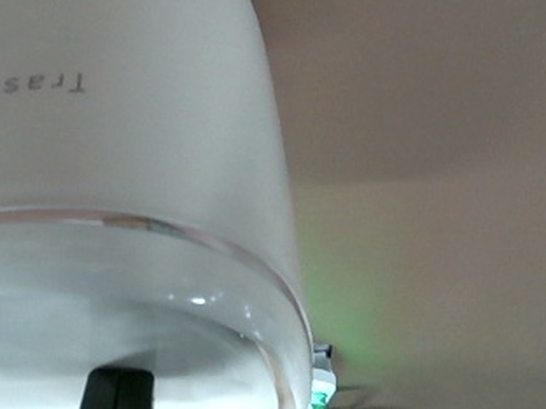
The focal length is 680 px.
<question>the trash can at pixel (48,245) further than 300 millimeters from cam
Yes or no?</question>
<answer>No</answer>
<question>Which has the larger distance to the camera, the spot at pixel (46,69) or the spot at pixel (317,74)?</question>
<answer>The spot at pixel (317,74) is further away.</answer>
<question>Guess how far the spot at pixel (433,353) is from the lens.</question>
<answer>About 509 millimeters.</answer>
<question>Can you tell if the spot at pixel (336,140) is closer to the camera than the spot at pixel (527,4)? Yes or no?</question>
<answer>No</answer>
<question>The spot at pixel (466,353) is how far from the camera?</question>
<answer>About 511 millimeters from the camera.</answer>
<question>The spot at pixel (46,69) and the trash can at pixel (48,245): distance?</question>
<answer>Just about 47 millimeters.</answer>
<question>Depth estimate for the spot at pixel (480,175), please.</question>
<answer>About 334 millimeters from the camera.</answer>
